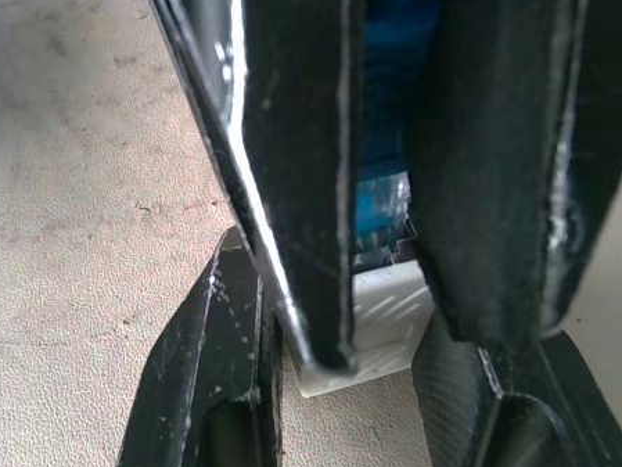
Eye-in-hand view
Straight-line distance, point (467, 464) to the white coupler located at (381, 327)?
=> 2.1 centimeters
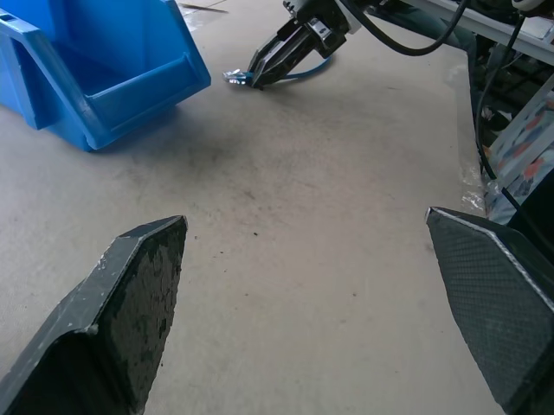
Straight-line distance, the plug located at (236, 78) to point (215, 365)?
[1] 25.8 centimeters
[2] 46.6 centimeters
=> 1
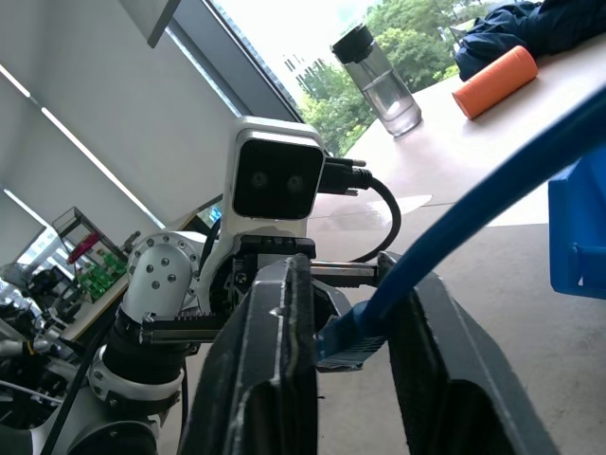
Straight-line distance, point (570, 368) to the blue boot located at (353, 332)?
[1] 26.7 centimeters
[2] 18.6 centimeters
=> 2
